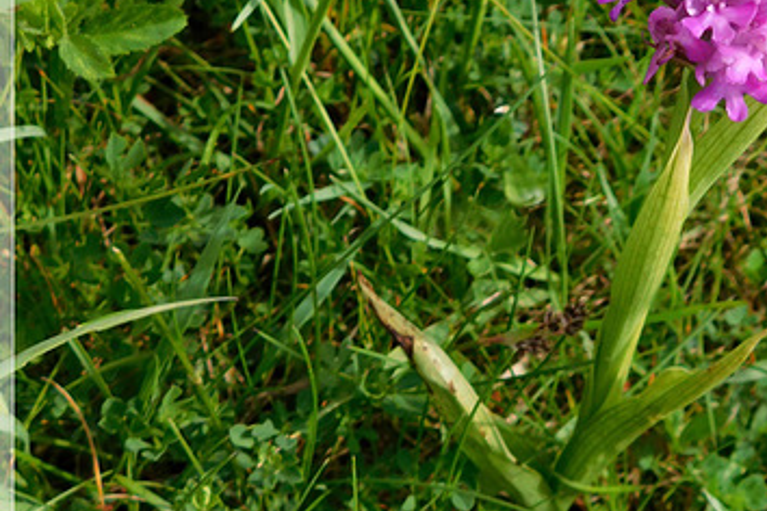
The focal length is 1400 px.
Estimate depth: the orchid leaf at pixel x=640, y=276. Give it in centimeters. 23.4 cm.
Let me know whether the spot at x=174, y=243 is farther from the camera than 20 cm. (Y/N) Y.
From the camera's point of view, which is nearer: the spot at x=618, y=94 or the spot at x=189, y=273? The spot at x=189, y=273.
